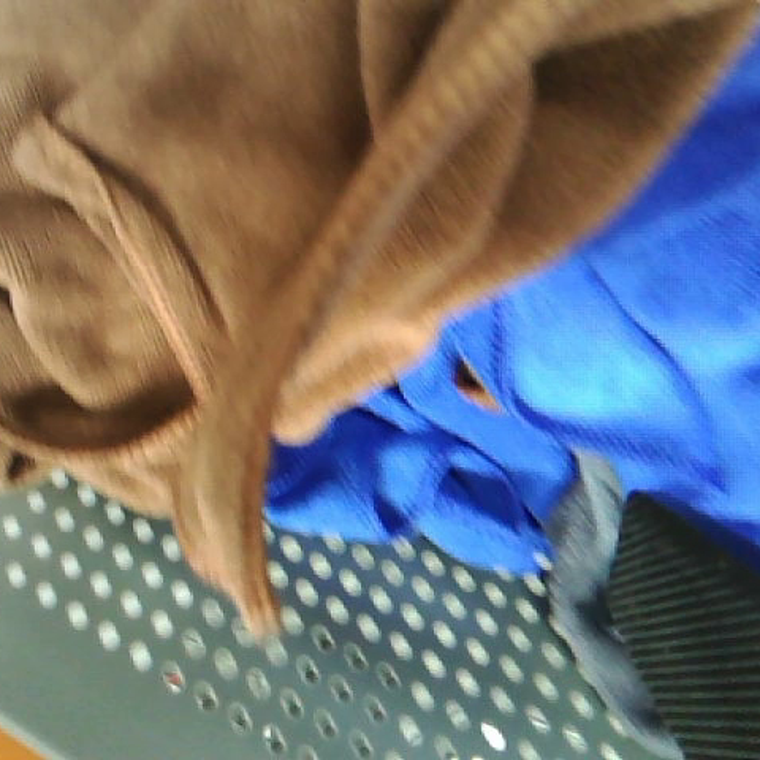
The range from the camera to the towel at (195, 190) is 17.7 cm.
With respect to the gripper tips, the lateral displacement of the towel at (195, 190) is 2.3 cm left.
The fingertips would come level with the grey perforated basket at (399, 649) after a forward move of 8.2 cm.
Horizontally, the grey perforated basket at (399, 649) is offset from the gripper to the right.
The end effector reaches the blue cloth at (653, 347) with its fingertips after moving 7.8 cm right, 1.1 cm up and 5.8 cm forward.
In the wrist camera image, the vertical offset of the towel at (195, 190) from the gripper's pointing line is 4.3 cm up.
